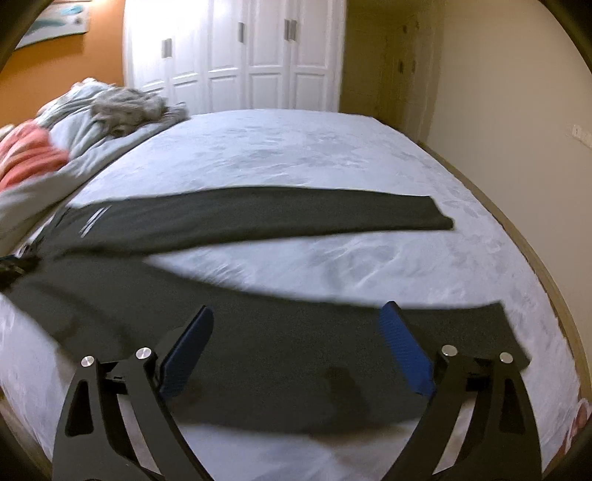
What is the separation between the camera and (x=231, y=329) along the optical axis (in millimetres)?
208

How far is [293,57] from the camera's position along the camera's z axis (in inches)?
59.98

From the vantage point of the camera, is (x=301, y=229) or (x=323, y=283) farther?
(x=301, y=229)

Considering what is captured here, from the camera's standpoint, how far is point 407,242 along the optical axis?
1.022 ft

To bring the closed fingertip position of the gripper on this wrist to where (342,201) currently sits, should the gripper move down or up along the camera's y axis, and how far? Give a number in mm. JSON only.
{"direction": "up", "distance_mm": 107}

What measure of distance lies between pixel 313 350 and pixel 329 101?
2123 millimetres

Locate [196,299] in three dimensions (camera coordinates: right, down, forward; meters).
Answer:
(-0.110, 0.066, 0.233)

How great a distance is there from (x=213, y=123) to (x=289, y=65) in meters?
1.17

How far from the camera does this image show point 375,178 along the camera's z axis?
19.12 inches

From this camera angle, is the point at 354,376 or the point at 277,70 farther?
the point at 277,70

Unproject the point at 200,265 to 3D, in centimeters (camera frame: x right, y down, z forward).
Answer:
(-12.1, 3.2, 27.6)

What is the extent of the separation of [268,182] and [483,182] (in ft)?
6.35

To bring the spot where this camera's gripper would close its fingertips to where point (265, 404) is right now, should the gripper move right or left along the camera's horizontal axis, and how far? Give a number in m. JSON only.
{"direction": "left", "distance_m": 0.025}

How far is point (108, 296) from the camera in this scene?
219mm

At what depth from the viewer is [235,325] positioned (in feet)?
0.69

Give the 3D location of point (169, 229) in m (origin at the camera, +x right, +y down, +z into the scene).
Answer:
(-0.196, -0.017, 0.320)

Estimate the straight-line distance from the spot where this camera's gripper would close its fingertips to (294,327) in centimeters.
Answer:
9.7

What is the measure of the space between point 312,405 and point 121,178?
744mm

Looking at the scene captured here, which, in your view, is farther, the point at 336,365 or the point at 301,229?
the point at 301,229

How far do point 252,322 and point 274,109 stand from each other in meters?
1.43

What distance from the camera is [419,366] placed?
6.4cm

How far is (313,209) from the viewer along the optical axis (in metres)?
0.37

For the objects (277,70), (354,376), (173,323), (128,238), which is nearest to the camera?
(354,376)

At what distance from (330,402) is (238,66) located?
2.32m

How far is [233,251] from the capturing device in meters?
0.30

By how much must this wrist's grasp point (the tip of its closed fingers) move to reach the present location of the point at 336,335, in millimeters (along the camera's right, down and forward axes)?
(41, 56, 77)

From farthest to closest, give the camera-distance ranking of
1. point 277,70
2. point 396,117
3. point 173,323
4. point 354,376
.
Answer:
point 396,117 > point 277,70 > point 173,323 > point 354,376
